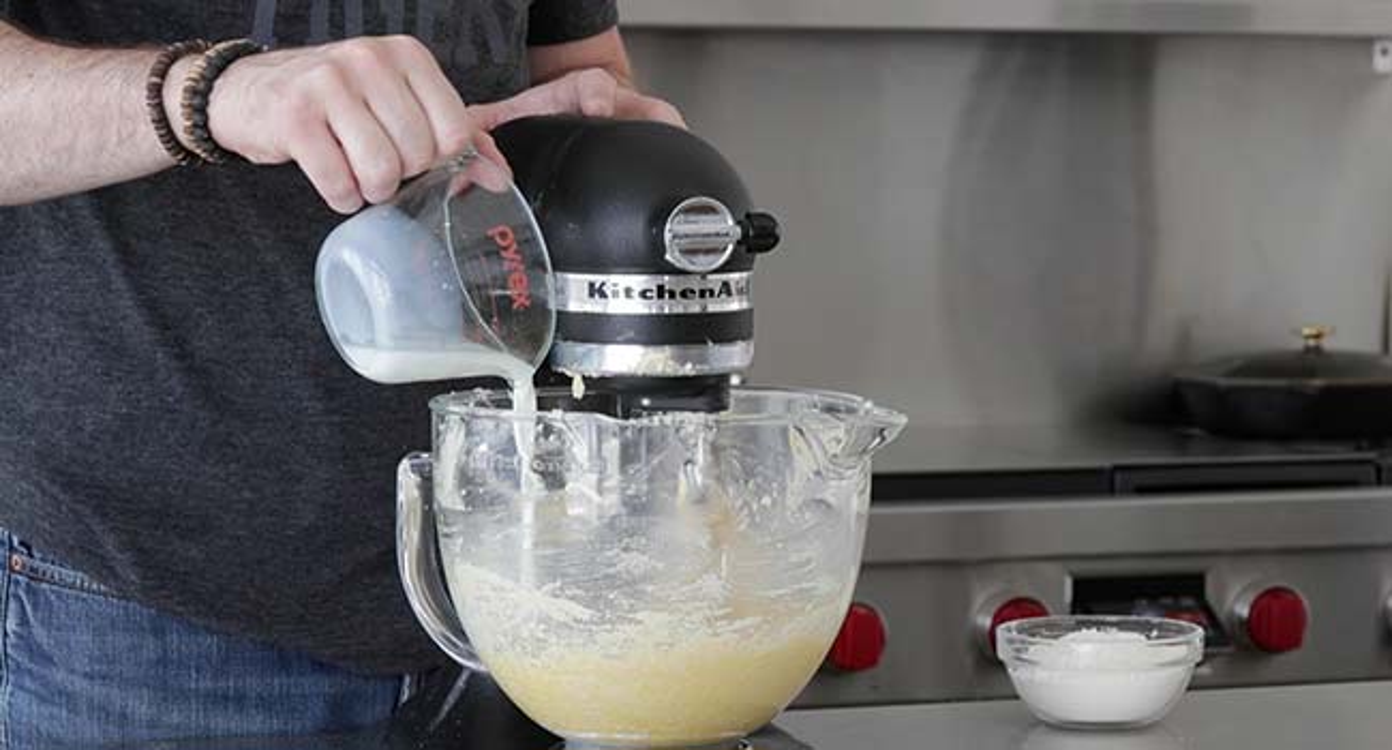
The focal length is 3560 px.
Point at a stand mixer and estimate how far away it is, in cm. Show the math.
Pixel: (643, 258)
Edges: (585, 118), (703, 410)
Span in pixels = sqrt((703 - 585)**2 + (410 - 118)**2) = 315 px
Physical span ~ 16.1 cm
Distance = focal length * physical span / span in pixels = 3560 * 16.1 / 315 = 182.0 cm
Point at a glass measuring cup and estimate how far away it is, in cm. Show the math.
Pixel: (440, 279)
Edges: (324, 320), (545, 243)
Span in pixels = sqrt((545 - 324)**2 + (320 - 243)**2) = 234 px
Physical span ~ 11.9 cm
Distance = focal length * physical span / span in pixels = 3560 * 11.9 / 234 = 181.0 cm
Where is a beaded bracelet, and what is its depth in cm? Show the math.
Pixel: (159, 99)
Edges: (170, 46), (170, 157)
Span in pixels = 157 - 46 = 111 px
Physical span ~ 5.8 cm
Distance = focal length * physical span / span in pixels = 3560 * 5.8 / 111 = 186.0 cm
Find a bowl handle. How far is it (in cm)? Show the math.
Pixel: (427, 560)
Edges: (401, 459), (457, 661)
Span in pixels = sqrt((457 - 401)**2 + (661 - 459)**2) = 210 px
Physical span ~ 11.1 cm
Distance = focal length * physical span / span in pixels = 3560 * 11.1 / 210 = 188.2 cm
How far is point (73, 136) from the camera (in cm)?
191.1
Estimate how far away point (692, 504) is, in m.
1.795
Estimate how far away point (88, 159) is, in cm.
191.7
